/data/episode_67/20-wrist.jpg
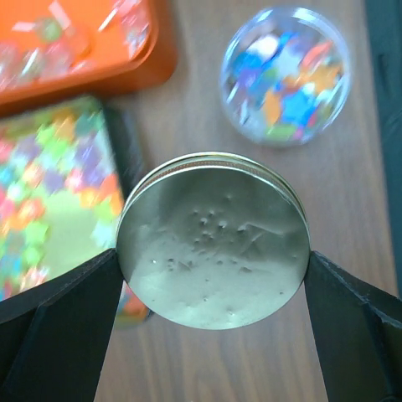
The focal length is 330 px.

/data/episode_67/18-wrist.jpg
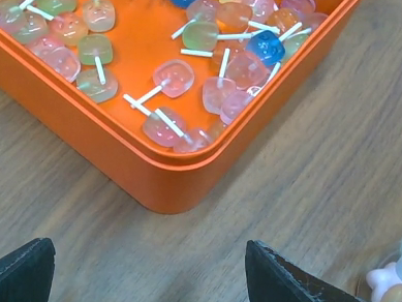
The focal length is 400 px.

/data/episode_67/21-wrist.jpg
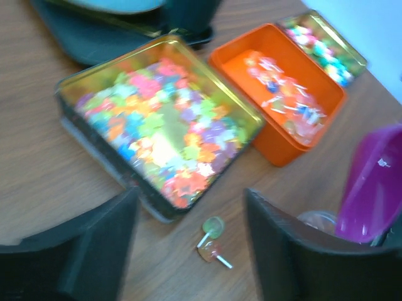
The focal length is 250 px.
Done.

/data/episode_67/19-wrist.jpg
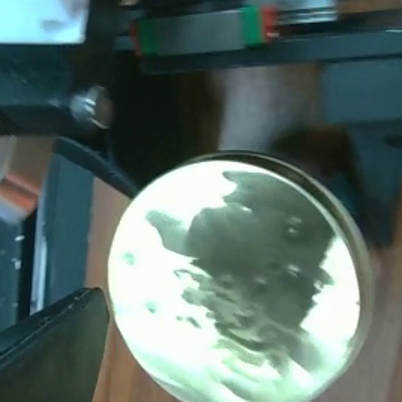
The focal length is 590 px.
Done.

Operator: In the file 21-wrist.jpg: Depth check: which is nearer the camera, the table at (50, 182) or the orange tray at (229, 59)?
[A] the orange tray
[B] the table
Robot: B
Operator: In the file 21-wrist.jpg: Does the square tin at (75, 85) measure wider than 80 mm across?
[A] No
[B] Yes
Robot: B
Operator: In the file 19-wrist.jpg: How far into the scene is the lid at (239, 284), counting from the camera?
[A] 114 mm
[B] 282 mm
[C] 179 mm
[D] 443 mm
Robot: C
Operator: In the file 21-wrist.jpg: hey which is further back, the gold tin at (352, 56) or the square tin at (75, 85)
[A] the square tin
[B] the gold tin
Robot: B
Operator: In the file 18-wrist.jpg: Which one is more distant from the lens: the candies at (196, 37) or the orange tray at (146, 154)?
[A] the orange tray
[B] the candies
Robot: B
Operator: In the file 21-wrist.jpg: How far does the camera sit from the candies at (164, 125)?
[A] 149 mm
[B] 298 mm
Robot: B
